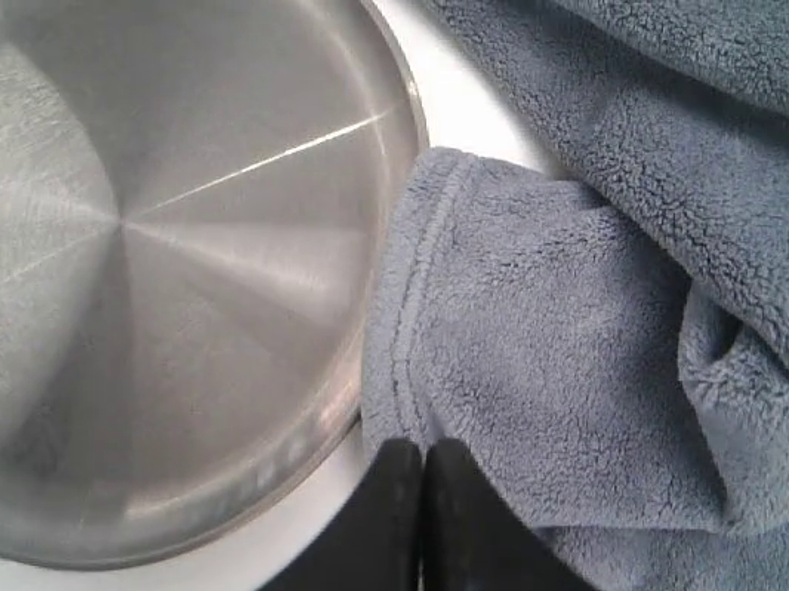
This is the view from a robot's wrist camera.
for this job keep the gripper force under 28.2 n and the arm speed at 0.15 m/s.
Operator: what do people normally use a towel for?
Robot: it's normally used for drying or wiping things.
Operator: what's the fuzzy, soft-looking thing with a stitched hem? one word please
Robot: towel
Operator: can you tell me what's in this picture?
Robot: a round shiny metal dish or lid sits next to a crumpled grey-blue towel on a white surface, with dark gripper fingers at the bottom edge.
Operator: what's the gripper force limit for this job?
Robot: 28.2 n
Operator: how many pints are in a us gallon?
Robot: 8 pints
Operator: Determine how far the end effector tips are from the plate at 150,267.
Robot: 20.4 centimetres
